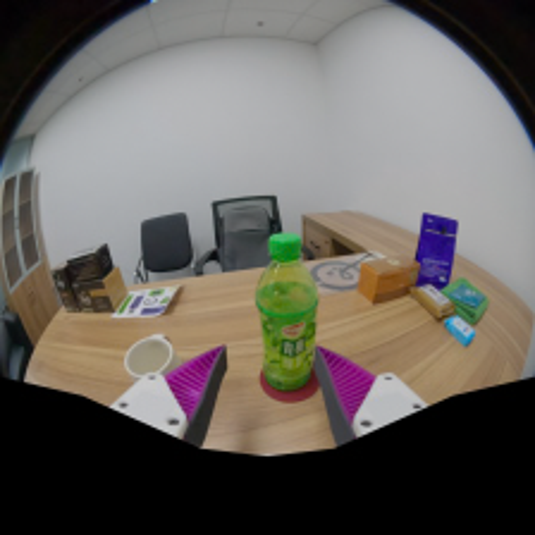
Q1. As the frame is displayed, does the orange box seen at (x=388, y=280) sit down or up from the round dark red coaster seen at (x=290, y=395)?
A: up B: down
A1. A

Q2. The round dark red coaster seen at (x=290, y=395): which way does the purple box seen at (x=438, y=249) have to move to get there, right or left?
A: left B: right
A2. A

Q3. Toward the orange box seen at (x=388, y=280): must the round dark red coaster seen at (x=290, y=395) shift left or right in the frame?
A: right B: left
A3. A

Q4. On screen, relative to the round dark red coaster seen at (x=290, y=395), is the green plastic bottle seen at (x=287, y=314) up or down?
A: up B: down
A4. A

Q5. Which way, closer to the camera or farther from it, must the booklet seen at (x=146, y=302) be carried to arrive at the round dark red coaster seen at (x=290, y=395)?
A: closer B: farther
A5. A

